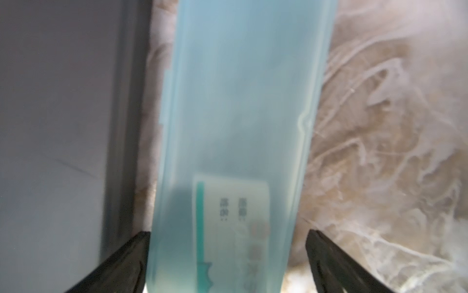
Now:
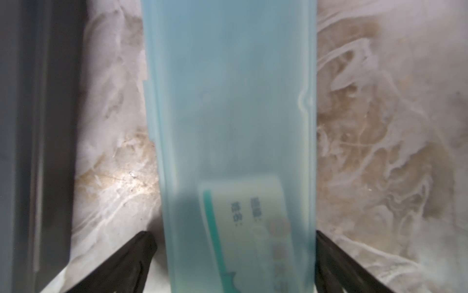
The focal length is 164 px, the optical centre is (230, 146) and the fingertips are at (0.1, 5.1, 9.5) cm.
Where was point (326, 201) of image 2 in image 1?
[364, 206]
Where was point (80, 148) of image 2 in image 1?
[140, 165]
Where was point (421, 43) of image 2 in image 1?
[447, 60]
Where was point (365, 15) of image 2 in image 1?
[397, 37]
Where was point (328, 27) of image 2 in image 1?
[364, 49]
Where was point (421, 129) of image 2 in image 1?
[449, 137]
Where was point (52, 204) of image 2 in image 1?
[124, 218]
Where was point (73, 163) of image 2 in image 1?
[134, 178]
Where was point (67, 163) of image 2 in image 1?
[132, 180]
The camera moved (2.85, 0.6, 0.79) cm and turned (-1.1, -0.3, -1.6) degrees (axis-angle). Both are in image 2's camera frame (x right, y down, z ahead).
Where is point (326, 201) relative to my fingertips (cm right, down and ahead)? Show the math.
In image 1: (364, 206)
Lens distortion: small
Without the rotation = (364, 206) rotated by (1.1, 0.3, 1.6) degrees = (363, 206)
Shift in x = 363 − 326 = 37 px
Pixels from centre = 363 − 230 = 133 px
Depth = (focal length × move right − pixels from centre × move ahead) ÷ shift = (164 × 2.85 − 133 × 0.79) ÷ 37 = (467.4 − 105.07) ÷ 37 = 362.33 ÷ 37 = 9.8 cm
Right of the camera ≈ 5.7 cm
Down from the camera ≈ 3.1 cm
From the fingertips = (right, down, depth) − fingertips = (5.7, 3.1, 9.8) − (0.1, 5.1, 9.5) = (5.6, -2.0, 0.3) cm
Would the fingertips close on that exact spot? no
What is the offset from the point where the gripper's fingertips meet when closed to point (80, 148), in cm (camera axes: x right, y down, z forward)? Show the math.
In image 1: (140, 165)
Lens distortion: small
Without the rotation = (140, 165) rotated by (1.1, 0.3, 1.6) degrees = (141, 159)
Shift in x = 141 − 80 = 61 px
Pixels from centre = 141 − 230 = -89 px
Depth = (focal length × move right − pixels from centre × move ahead) ÷ shift = (164 × 2.85 − (-89) × 0.79) ÷ 61 = (467.4 − (-70.31)) ÷ 61 = 537.71 ÷ 61 = 8.8 cm
Right of the camera = (x − centre x) × depth ÷ focal length = (80 − 230) × 8.8 ÷ 164 = -8.0 cm
Down from the camera = (y − centre y) × depth ÷ focal length = (148 − 146) × 8.8 ÷ 164 = 0.1 cm
From the fingertips = (right, down, depth) − fingertips = (-8.0, 0.1, 8.8) − (0.1, 5.1, 9.5) = (-8.1, -5.0, -0.7) cm
Would the fingertips close on that exact spot? no
